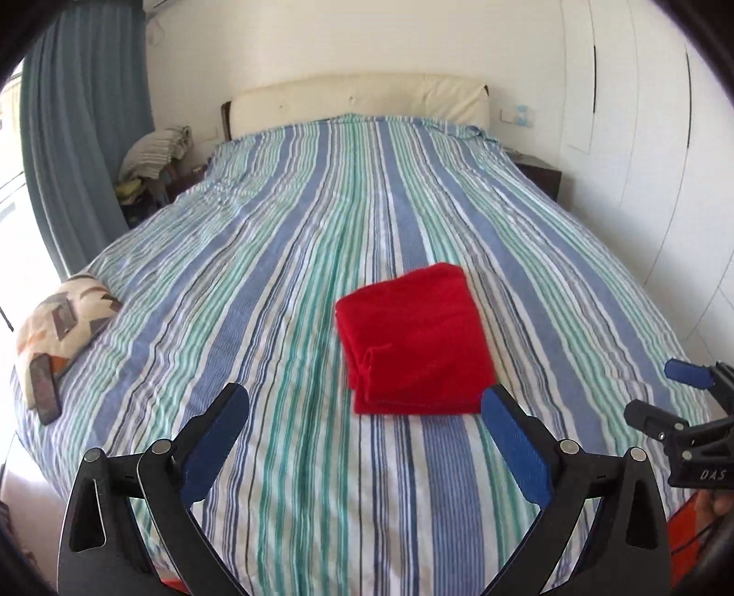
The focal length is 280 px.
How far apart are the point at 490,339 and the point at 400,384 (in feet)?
0.557

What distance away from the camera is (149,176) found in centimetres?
146.6

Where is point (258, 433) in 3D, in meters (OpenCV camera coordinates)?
(-0.133, 0.165, 0.302)

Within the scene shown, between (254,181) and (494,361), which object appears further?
(254,181)

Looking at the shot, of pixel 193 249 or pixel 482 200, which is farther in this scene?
pixel 482 200

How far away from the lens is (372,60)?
51.88 inches

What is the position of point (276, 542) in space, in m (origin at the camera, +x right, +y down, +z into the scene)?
(-0.092, 0.249, 0.199)

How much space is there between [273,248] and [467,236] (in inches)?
17.98

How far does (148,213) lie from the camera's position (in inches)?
62.07

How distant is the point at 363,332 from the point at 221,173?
1.510 m

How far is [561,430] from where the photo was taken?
26.8cm

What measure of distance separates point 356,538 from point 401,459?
0.334 feet

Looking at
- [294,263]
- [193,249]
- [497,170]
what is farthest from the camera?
[497,170]

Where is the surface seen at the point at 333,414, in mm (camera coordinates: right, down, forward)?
(-41, 142, 325)

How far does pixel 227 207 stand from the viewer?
36.97 inches

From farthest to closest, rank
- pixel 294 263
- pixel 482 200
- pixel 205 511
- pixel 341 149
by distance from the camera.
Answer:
pixel 341 149
pixel 482 200
pixel 294 263
pixel 205 511

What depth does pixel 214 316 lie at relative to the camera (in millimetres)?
463

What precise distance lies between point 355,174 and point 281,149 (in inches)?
21.15

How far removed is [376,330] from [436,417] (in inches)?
5.49

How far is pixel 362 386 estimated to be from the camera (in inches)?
12.91

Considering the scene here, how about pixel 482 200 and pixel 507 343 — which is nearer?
pixel 507 343

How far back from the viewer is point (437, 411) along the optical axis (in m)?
0.312

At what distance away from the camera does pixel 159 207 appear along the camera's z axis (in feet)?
5.416
